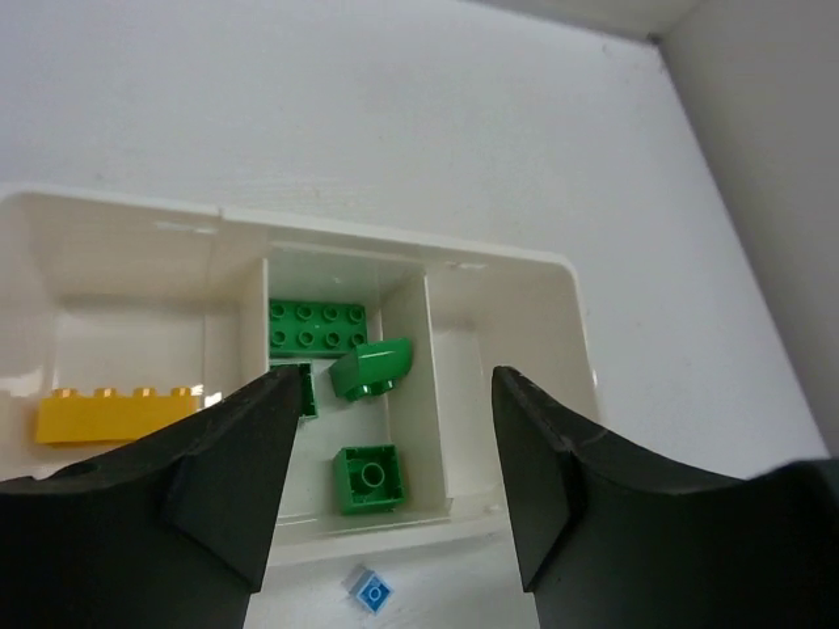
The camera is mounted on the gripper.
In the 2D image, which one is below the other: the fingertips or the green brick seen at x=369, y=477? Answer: the green brick seen at x=369, y=477
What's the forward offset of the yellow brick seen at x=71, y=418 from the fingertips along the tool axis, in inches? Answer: 1.0 in
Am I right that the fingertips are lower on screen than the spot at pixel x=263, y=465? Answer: no
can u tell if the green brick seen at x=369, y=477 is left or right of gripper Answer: left
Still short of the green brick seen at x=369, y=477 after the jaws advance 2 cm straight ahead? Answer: yes
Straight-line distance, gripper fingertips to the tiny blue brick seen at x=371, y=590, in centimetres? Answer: 18.2 cm
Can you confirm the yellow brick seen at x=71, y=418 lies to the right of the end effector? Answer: no
